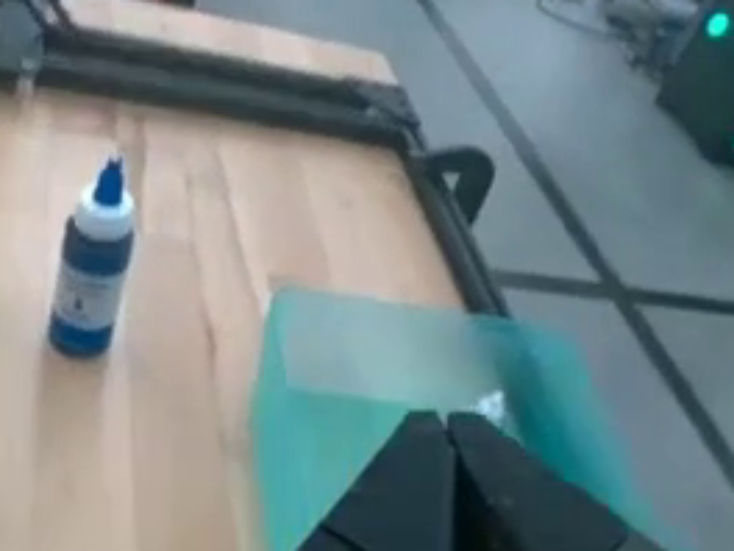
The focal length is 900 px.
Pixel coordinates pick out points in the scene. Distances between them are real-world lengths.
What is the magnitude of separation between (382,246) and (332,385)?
0.163 meters

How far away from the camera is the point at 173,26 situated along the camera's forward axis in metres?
0.830

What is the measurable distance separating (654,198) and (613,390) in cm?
118.9

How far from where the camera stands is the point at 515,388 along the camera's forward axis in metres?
0.561

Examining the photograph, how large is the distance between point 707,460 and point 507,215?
936mm

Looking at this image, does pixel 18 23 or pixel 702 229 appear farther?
pixel 702 229

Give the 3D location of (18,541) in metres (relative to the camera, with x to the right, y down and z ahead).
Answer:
(-0.154, 0.117, 0.388)

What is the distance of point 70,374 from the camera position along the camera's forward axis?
0.474 metres

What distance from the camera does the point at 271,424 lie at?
449 mm

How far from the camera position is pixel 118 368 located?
48.7 cm

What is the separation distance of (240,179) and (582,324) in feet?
6.012

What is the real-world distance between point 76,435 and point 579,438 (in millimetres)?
273

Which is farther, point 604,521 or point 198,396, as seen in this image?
point 198,396

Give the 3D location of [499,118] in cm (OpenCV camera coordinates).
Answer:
(46.7, -55.6, 324.5)

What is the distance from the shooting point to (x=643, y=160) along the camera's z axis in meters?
3.414

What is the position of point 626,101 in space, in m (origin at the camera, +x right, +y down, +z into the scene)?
(1.089, -0.727, 3.845)

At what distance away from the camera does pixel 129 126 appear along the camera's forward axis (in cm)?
68.2

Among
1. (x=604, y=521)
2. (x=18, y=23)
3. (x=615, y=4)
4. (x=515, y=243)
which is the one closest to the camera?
(x=604, y=521)

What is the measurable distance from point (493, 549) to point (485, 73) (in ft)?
11.760

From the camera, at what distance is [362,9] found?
3626 mm

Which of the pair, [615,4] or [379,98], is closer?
[379,98]

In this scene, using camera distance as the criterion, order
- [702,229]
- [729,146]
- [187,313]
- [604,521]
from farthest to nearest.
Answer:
1. [729,146]
2. [702,229]
3. [187,313]
4. [604,521]

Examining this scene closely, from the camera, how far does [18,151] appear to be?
60.9 centimetres
